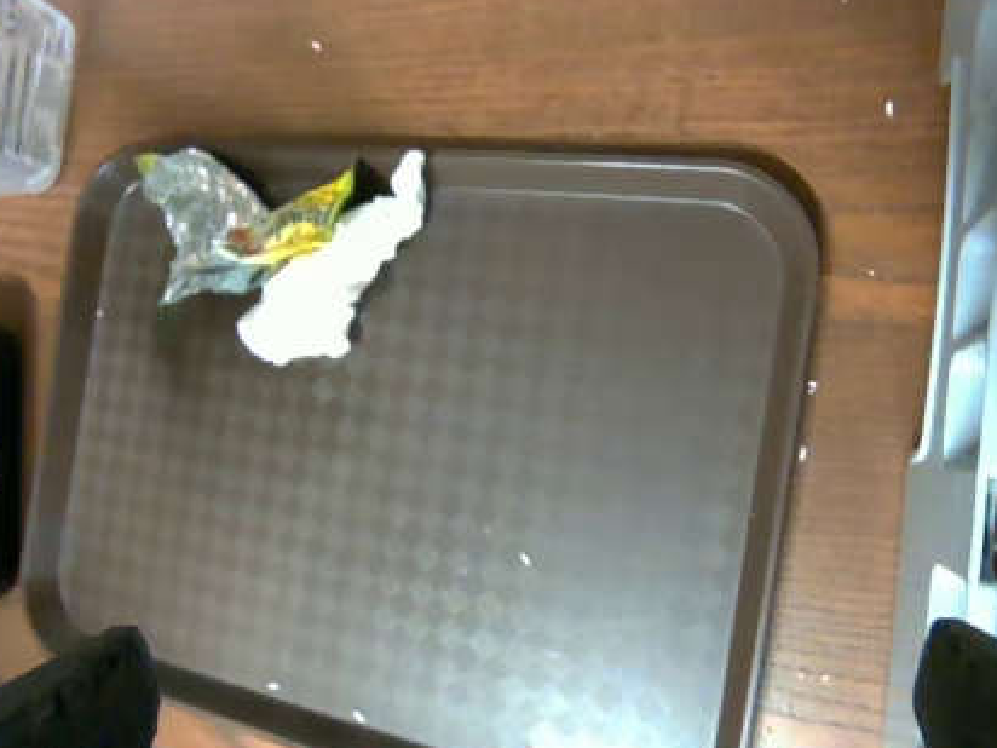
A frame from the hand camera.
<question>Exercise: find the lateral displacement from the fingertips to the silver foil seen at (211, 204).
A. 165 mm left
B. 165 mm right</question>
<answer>A</answer>
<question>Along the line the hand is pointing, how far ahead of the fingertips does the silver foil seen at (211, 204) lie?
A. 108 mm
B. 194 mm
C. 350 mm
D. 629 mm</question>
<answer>C</answer>
